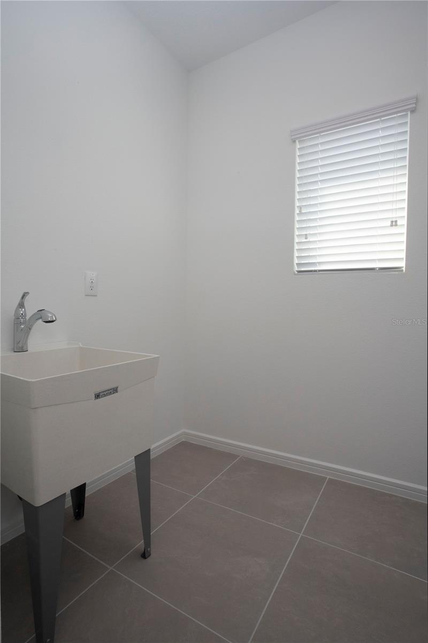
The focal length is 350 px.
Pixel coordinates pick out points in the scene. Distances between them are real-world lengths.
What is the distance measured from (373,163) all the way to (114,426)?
165 centimetres

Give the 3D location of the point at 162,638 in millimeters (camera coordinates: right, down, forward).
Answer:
(-138, 850, 936)

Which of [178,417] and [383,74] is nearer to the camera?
[383,74]

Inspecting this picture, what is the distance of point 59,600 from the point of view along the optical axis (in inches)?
41.4

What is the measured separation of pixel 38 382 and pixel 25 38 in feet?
4.26

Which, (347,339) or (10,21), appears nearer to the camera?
(10,21)

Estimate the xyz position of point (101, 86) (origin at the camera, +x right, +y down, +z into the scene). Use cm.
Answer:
(-52, -109, 163)

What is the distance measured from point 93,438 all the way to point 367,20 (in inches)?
85.7

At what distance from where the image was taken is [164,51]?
2029mm

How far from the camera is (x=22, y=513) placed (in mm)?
1350

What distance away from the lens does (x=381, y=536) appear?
1379 millimetres

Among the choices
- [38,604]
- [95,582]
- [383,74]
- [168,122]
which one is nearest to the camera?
[38,604]

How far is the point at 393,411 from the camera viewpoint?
65.6 inches

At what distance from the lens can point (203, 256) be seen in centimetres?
222

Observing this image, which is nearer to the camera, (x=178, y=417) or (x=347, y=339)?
(x=347, y=339)

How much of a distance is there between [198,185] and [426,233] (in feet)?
4.37

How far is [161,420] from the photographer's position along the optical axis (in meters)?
2.13

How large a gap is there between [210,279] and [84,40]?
129 centimetres

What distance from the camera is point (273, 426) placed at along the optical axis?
2.01 metres

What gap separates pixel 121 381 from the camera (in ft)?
3.55

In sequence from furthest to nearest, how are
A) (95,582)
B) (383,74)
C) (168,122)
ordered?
(168,122) → (383,74) → (95,582)

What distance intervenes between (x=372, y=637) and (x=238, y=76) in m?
2.57

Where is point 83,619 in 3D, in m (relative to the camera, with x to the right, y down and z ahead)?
(-0.37, 0.84, 0.99)
